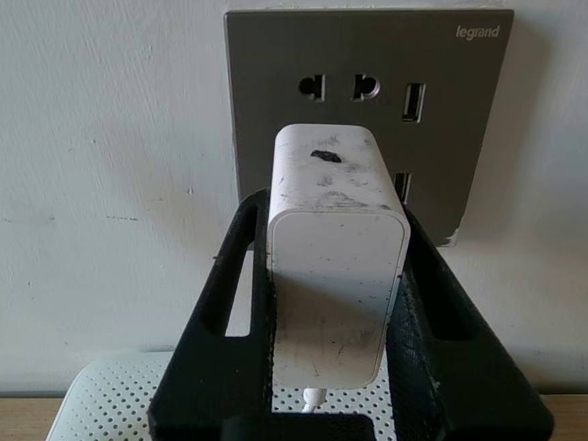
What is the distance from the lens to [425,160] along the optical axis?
0.565 feet

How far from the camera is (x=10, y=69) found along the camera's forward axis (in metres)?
0.157

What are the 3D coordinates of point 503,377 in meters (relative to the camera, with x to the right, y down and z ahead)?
(0.035, 0.026, 0.073)

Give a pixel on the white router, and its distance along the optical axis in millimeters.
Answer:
(108, 408), 201 millimeters

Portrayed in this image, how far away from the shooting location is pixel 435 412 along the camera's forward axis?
0.226 feet

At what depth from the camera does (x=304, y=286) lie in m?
0.101

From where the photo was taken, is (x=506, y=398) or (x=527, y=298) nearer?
(x=506, y=398)

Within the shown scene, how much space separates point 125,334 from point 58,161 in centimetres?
9.4

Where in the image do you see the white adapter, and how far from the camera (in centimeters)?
[335, 300], 10.3 centimeters

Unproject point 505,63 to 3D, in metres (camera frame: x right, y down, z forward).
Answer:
(0.077, -0.057, 0.162)

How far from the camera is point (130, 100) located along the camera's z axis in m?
0.164

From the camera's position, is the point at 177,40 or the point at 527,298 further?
the point at 527,298

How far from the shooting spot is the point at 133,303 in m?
0.211

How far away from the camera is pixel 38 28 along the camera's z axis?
0.151 m

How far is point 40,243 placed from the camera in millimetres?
193

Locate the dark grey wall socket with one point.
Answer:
(365,64)

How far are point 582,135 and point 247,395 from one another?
0.174 m

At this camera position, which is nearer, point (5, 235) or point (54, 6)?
point (54, 6)

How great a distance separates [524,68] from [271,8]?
0.312 feet

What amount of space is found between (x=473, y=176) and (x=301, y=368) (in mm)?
109
